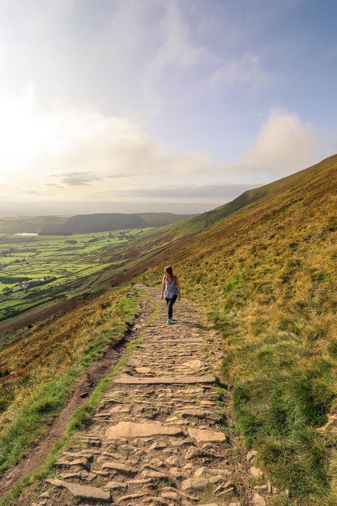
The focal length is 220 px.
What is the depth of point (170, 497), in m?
3.73
